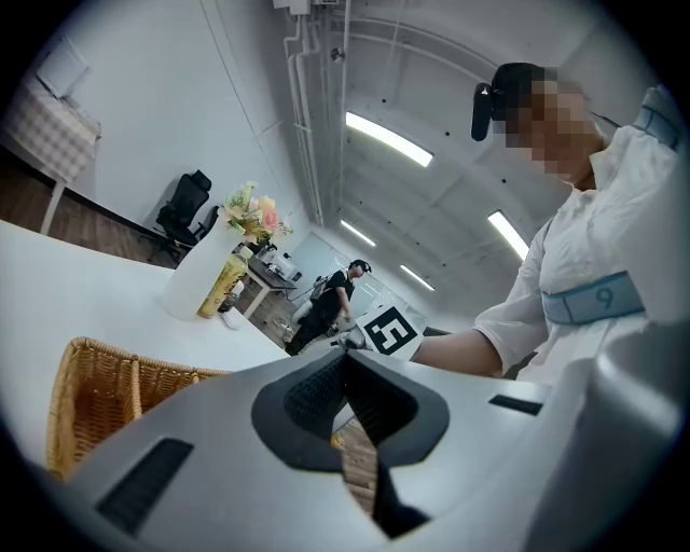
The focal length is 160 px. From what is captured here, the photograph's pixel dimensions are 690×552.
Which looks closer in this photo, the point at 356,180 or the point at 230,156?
the point at 230,156

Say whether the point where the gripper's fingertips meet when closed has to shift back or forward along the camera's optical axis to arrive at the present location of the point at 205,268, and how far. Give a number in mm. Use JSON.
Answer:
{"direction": "forward", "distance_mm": 169}

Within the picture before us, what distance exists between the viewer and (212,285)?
31.1cm

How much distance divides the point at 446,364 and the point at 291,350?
1.91 m

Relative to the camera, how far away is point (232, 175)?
6.749ft

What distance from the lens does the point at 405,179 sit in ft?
9.57

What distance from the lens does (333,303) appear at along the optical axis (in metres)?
2.05

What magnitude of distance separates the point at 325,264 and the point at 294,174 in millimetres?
2915

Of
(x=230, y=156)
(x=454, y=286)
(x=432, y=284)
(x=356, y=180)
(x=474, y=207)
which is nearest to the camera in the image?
(x=230, y=156)

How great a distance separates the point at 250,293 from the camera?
2932 mm

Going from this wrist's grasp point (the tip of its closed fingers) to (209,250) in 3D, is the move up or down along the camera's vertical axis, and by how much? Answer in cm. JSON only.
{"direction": "up", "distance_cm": 10.0}

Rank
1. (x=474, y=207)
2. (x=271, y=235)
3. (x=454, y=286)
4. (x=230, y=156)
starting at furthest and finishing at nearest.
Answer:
1. (x=454, y=286)
2. (x=474, y=207)
3. (x=230, y=156)
4. (x=271, y=235)

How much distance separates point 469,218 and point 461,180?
2.750ft

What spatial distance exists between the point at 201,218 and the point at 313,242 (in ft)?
12.32

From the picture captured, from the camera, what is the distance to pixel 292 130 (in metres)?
2.41

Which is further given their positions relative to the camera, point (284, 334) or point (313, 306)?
point (284, 334)

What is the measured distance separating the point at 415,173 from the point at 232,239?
3.34 metres

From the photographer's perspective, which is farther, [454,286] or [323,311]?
[454,286]

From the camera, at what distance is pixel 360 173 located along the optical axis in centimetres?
356.4

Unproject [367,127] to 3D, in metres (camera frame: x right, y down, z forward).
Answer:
(0.262, -1.742, 1.550)

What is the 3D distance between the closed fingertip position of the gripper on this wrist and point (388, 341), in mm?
93

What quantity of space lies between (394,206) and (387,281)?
2.59 meters

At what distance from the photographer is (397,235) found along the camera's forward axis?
15.720 ft

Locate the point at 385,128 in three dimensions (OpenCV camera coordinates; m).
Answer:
(0.452, -1.629, 1.446)

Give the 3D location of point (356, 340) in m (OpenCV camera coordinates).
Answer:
(0.014, 0.085, 0.198)

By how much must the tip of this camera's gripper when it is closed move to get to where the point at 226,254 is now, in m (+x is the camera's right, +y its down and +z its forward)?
(-0.261, -0.093, 0.194)

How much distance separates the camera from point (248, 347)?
0.38 metres
